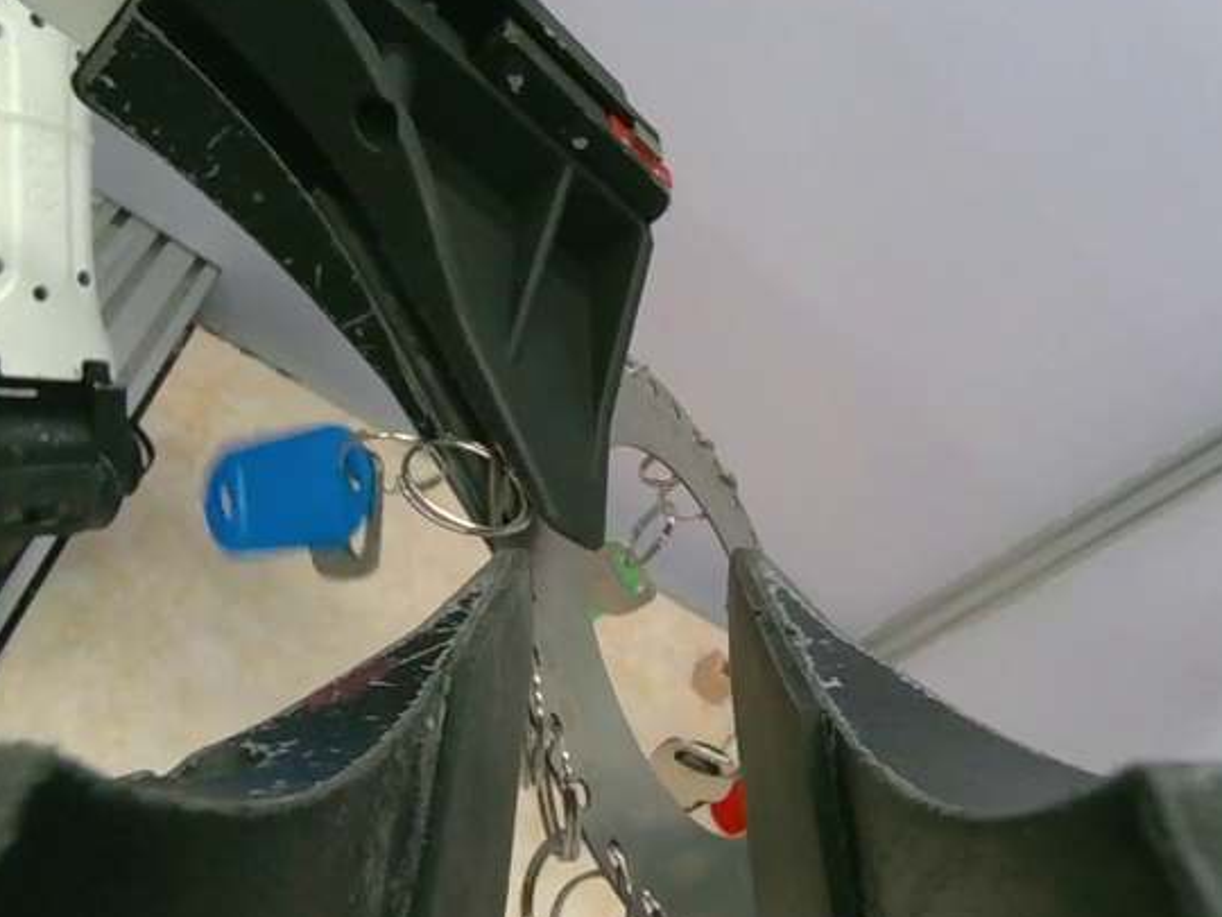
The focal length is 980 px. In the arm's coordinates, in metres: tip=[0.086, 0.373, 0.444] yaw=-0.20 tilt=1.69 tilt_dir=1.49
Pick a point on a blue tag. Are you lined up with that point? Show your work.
Blue tag: at (293, 487)
Spot straight below the gripper: (552, 639)
Offset right in the picture ≈ -0.039 m
Offset up in the picture ≈ 0.031 m
Picture right, in the arm's axes = (cos(yaw), sin(yaw)) = (cos(-0.20), sin(-0.20)) = (0.980, -0.199)
Picture up, in the arm's axes = (-sin(yaw), cos(yaw)) = (0.199, 0.980)
Move = offset right * picture right + offset up * picture up = -0.039 * (0.980, -0.199) + 0.031 * (0.199, 0.980) = (-0.032, 0.038) m
New position = tip + move = (0.086, 0.373) + (-0.032, 0.038) = (0.054, 0.411) m
Length of the move = sqrt((-0.032)^2 + 0.038^2) = 0.050 m
Lined up (within 0.02 m)? 0.050 >= 0.02, so no
